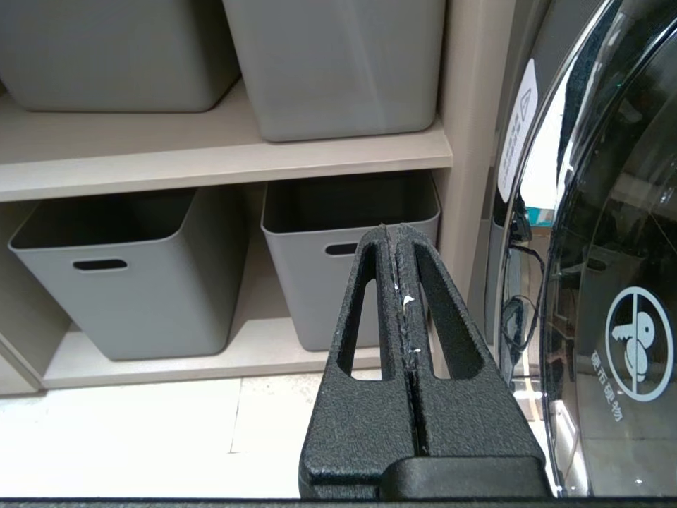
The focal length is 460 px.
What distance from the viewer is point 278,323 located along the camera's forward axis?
0.880 metres

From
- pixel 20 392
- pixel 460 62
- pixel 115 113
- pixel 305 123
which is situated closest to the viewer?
pixel 460 62

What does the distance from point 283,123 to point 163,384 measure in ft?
1.801

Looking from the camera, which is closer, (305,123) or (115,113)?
(305,123)

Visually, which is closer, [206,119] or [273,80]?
[273,80]

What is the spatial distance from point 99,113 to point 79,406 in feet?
1.679

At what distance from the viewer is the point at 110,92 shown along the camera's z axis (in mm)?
667

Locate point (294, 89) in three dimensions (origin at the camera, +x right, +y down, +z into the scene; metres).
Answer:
(-0.052, -0.193, 0.536)

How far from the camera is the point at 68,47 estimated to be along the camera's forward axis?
2.043ft

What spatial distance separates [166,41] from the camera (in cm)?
59.7

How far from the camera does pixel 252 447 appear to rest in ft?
2.450

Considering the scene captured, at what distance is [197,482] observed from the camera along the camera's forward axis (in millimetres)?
716

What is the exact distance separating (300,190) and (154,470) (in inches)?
20.34

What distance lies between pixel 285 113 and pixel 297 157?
0.178 feet

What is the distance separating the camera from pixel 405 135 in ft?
1.894

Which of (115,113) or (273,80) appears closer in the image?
(273,80)

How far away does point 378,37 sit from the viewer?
0.491 m

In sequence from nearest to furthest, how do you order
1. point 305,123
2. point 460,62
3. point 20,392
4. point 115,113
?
point 460,62, point 305,123, point 115,113, point 20,392

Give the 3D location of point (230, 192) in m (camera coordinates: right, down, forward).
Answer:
(-0.212, -0.121, 0.899)

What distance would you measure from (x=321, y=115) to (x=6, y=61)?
18.30 inches

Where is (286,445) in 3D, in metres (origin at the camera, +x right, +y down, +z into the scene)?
(-0.085, 0.312, 0.744)

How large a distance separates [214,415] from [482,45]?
2.289 feet

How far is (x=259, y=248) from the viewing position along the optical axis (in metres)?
1.016
